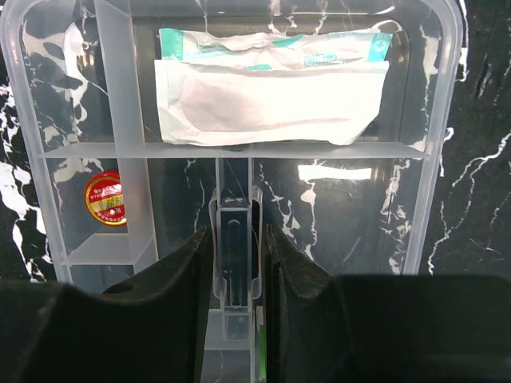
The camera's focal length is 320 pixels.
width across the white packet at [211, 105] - 0.025 meters
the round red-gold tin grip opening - 0.017 meters
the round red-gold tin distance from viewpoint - 0.137 meters
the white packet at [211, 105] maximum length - 0.083 meters
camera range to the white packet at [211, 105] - 0.118 meters
